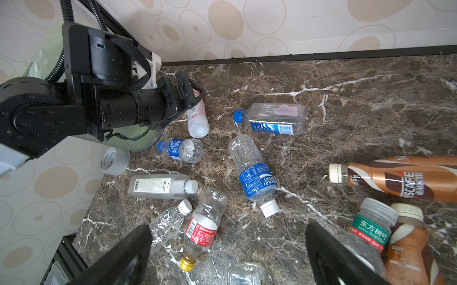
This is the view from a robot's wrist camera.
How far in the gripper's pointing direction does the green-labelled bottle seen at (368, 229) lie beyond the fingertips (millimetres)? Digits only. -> 84
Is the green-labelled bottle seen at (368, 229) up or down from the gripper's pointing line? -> down
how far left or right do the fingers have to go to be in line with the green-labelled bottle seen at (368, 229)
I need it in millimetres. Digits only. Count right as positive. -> +199
